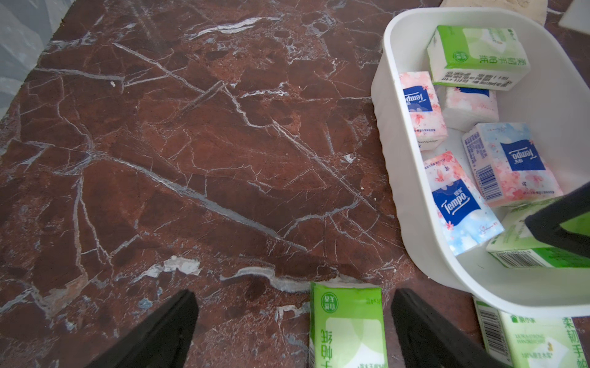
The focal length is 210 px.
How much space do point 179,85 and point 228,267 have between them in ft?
0.66

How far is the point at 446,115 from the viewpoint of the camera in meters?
0.21

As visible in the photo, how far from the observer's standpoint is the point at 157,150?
213mm

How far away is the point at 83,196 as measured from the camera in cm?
19.4

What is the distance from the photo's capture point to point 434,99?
0.666ft

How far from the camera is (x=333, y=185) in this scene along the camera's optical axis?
8.13 inches

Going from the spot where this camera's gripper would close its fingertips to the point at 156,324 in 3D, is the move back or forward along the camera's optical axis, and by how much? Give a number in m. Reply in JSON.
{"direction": "back", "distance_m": 0.024}

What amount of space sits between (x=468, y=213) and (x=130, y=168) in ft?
1.01

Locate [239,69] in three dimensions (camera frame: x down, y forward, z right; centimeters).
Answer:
(-12.9, 25.1, -6.5)

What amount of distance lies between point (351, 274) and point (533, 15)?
430 millimetres

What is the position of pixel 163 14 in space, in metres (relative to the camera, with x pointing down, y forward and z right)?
(-0.212, 0.278, -0.175)

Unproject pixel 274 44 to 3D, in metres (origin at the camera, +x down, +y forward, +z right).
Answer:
(-0.167, 0.267, -0.025)

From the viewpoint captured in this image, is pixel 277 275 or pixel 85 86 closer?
pixel 277 275

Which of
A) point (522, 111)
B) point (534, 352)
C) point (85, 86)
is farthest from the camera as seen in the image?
point (85, 86)

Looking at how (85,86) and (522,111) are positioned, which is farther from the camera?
(85,86)

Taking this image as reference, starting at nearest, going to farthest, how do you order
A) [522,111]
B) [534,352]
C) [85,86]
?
[534,352] → [522,111] → [85,86]

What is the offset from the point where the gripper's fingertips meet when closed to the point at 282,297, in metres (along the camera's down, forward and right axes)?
(0.040, 0.077, -0.010)

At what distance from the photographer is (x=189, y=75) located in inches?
9.66

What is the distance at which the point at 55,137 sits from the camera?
213 mm

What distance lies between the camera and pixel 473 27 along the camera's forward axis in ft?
0.70

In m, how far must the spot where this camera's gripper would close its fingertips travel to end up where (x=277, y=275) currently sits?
0.09

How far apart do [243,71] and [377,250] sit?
237mm

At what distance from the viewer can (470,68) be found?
188mm

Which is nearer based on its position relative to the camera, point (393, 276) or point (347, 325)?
point (347, 325)

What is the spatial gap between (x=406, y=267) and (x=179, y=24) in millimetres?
377

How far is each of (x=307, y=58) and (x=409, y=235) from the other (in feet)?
0.73

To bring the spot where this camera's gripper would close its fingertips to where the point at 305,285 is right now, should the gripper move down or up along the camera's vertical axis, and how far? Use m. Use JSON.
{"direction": "down", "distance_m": 0.032}
